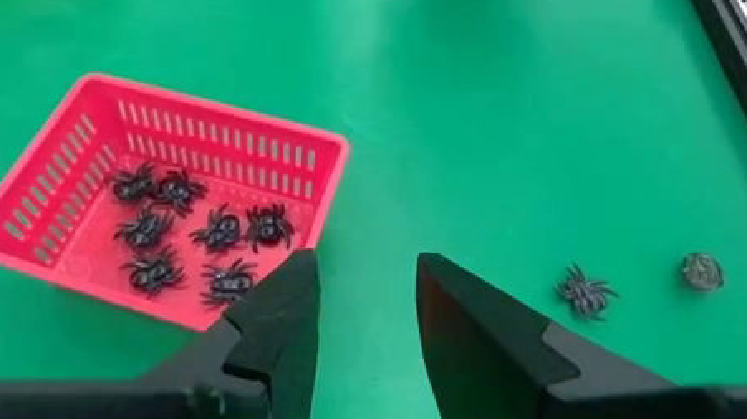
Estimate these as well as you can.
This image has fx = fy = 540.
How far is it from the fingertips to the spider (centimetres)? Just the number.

23.7

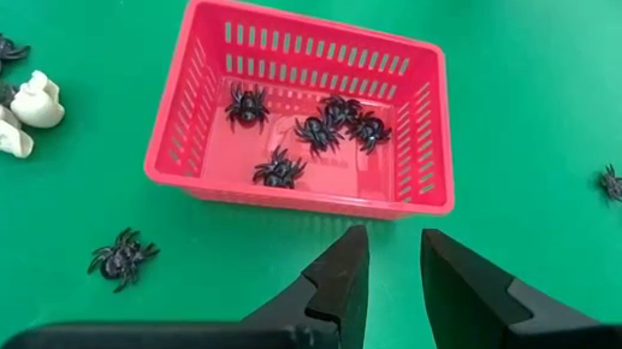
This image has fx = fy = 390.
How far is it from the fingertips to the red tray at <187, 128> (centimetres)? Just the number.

15.4

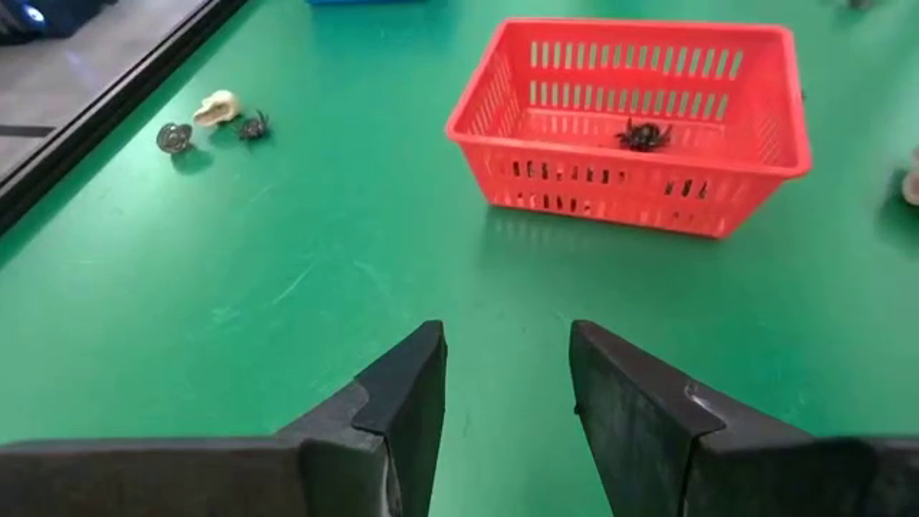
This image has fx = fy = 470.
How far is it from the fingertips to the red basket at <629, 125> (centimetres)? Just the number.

21.8

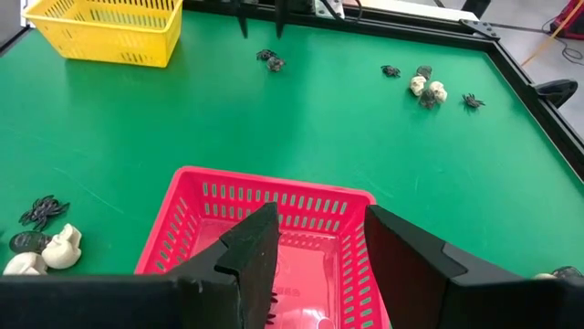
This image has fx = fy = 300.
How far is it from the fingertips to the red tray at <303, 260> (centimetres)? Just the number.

15.1

